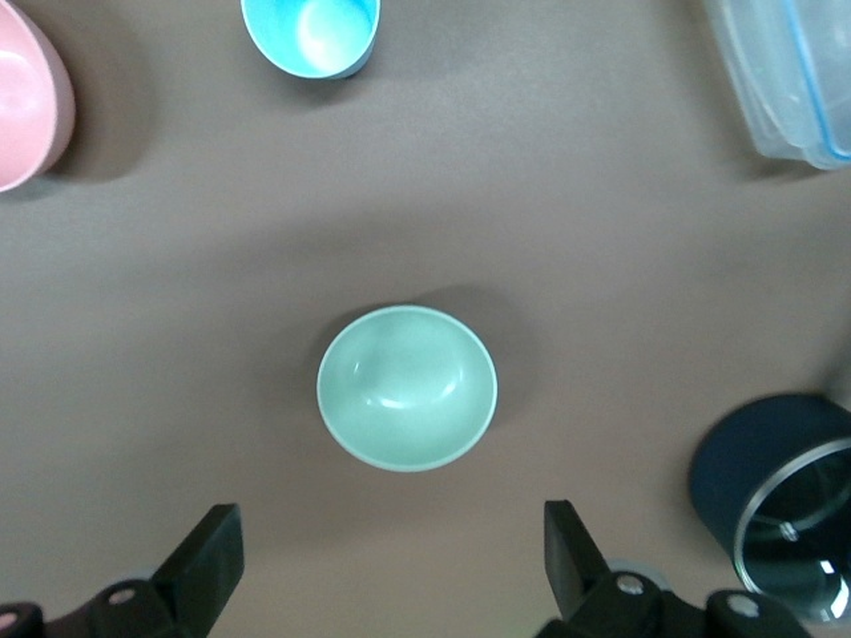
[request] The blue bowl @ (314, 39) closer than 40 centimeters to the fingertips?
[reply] yes
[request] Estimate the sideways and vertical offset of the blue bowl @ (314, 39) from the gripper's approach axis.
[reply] Go 7 centimeters to the left and 23 centimeters up.
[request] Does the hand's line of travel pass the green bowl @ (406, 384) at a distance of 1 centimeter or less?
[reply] no
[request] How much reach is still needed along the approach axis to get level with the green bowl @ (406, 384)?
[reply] Around 27 centimeters to go.
